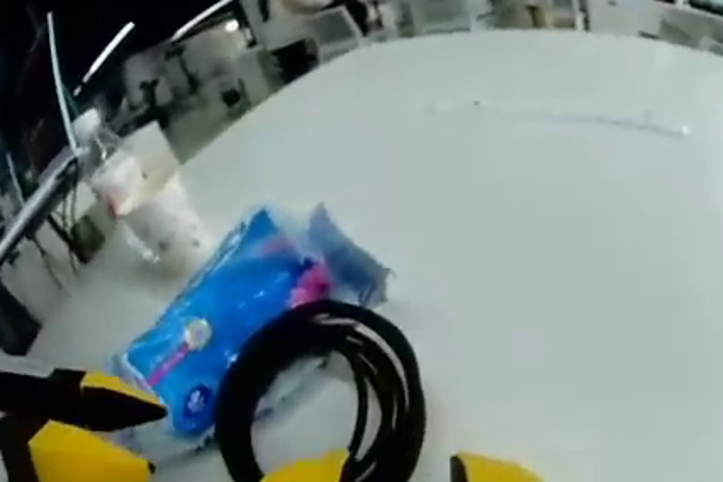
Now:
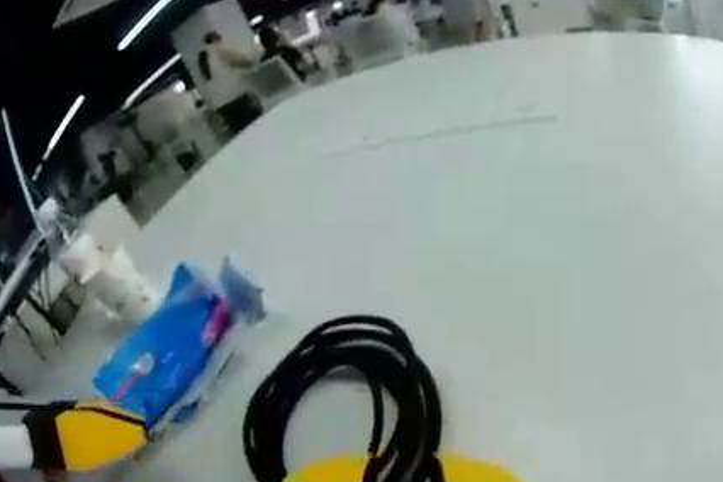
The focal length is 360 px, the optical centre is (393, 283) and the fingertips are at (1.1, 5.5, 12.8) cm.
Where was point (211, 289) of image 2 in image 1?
[303, 249]
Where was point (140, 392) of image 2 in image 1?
[188, 371]
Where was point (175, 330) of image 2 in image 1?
[245, 293]
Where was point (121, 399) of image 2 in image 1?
[161, 377]
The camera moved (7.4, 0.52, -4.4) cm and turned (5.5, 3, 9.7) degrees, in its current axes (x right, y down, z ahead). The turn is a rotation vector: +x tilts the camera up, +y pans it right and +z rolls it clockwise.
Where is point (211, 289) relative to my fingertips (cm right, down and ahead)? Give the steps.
Match in image 1: (303, 249)
Lens distortion: too large to triangulate
Estimated depth ≈ 25.1 cm
Right of the camera ≈ -13.9 cm
Down from the camera ≈ 0.4 cm
Offset = (right, down, depth) - fingertips = (-13.9, 0.4, 25.1) - (1.1, 5.5, 12.8) = (-15.0, -5.1, 12.3) cm
Between the fingers? no
